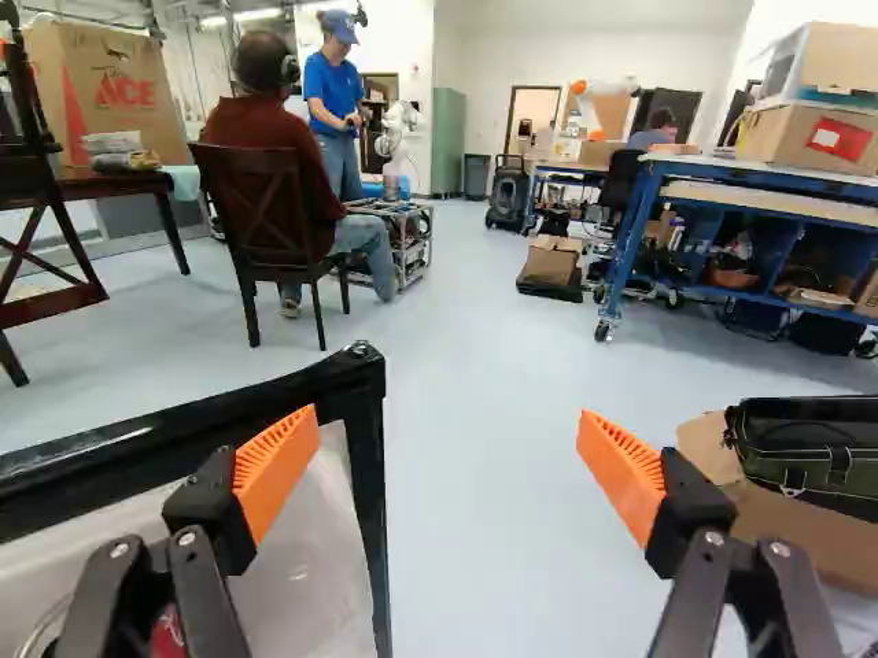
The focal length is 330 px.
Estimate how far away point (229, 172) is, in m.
1.240
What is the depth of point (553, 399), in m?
1.474
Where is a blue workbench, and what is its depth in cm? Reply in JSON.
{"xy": [639, 226], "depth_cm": 176.8}
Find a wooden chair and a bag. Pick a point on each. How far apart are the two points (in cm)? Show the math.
Wooden chair: at (268, 226), depth ≈ 136.2 cm
Bag: at (810, 447), depth ≈ 79.0 cm
Offset across the image ≈ 181.8 cm
Depth offset = 136.2 - 79.0 = 57.2 cm
Straight-line distance = √(offset across the image² + depth offset²) = √(181.8² + 57.2²) = 190.6 cm
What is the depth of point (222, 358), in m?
1.541
